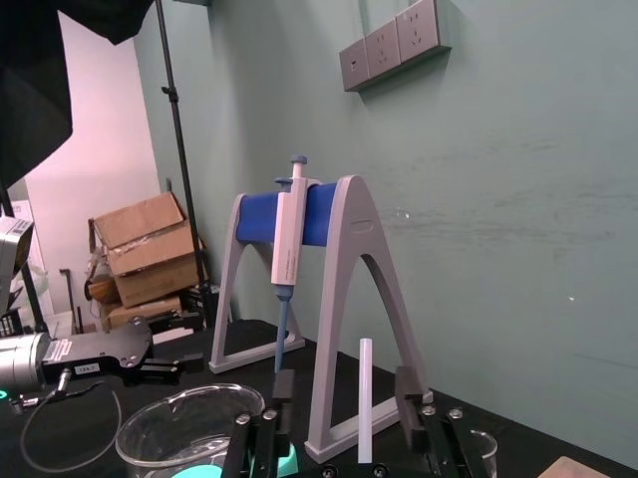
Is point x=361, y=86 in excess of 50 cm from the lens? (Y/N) Y
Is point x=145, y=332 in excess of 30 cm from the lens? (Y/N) Y
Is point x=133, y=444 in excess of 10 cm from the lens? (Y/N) Y
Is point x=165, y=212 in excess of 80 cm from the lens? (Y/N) Y
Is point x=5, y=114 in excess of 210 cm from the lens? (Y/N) N
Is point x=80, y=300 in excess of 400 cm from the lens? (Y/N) N
